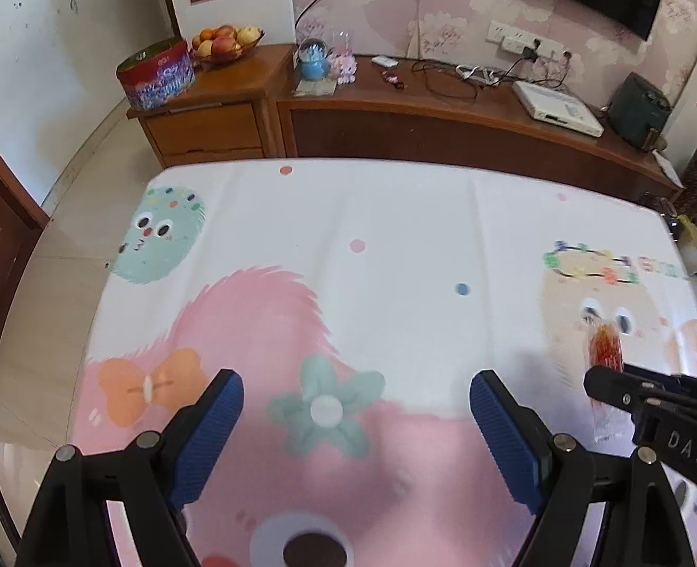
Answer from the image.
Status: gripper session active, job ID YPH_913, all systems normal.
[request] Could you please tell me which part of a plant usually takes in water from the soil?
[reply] The roots
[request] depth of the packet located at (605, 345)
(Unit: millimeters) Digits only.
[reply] 141
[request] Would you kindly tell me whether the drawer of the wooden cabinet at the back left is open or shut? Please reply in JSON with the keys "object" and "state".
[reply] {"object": "drawer", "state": "shut"}
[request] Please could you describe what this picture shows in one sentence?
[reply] Black robot grippers reach over a surface covered with a cartoon monster print, one of them by a small clear packet with red contents, while a wooden cabinet with a bowl of fruit, a tin and some electronics stands behind.
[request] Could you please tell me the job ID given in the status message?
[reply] The job ID is YPH_913.
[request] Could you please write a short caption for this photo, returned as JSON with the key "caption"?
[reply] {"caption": "Black robot grippers over a surface with a colourful cartoon monster print"}
